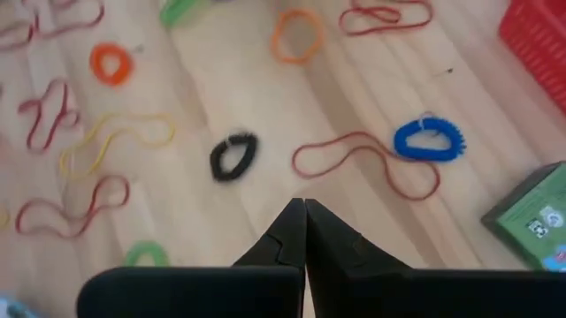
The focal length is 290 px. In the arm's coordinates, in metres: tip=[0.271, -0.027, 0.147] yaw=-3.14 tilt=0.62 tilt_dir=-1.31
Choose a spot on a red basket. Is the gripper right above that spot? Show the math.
Red basket: at (533, 25)
Going straight down, the gripper lands at: (323, 221)
Error right in the image ≈ 0.177 m
Error up in the image ≈ 0.157 m
Image right, in the arm's axes = (cos(yaw), sin(yaw)) = (cos(-3.14), sin(-3.14)) = (-1.000, -0.002)
Image up, in the arm's axes = (-sin(yaw), cos(yaw)) = (0.002, -1.000)
Move = error right × image right + error up × image up = 0.177 × (-1.000, -0.002) + 0.157 × (0.002, -1.000) = (-0.177, -0.157) m
New position = tip + move = (0.271, -0.027) + (-0.177, -0.157) = (0.094, -0.184) m
Length of the move = √((-0.177)² + (-0.157)²) = 0.237 m
Lined up (within 0.02 m)? 0.237 ≥ 0.02, so no
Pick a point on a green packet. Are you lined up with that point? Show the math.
Green packet: at (523, 220)
Going straight down, the gripper lands at: (323, 221)
Error right in the image ≈ 0.152 m
Error up in the image ≈ 0.000 m
Image right, in the arm's axes = (cos(yaw), sin(yaw)) = (cos(-3.14), sin(-3.14)) = (-1.000, -0.002)
Image up, in the arm's axes = (-sin(yaw), cos(yaw)) = (0.002, -1.000)
Move = error right × image right + error up × image up = 0.152 × (-1.000, -0.002) + 0.000 × (0.002, -1.000) = (-0.152, 0.000) m
New position = tip + move = (0.271, -0.027) + (-0.152, 0.000) = (0.119, -0.027) m
Length of the move = √((-0.152)² + 0.000²) = 0.152 m
Lined up (within 0.02 m)? 0.152 ≥ 0.02, so no
